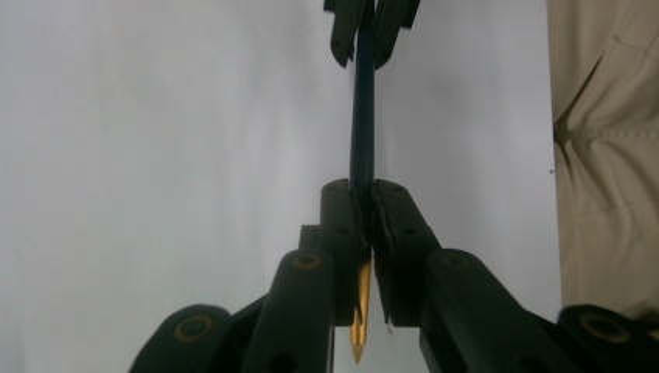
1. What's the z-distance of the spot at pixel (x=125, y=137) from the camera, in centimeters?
17.8 centimeters
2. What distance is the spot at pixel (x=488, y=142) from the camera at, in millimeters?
194 millimeters
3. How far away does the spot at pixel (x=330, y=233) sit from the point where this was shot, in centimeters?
7.3 centimeters
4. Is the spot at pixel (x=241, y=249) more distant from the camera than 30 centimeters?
no
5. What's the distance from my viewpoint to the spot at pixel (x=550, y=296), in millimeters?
198 millimeters
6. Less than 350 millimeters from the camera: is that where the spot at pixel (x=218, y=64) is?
yes
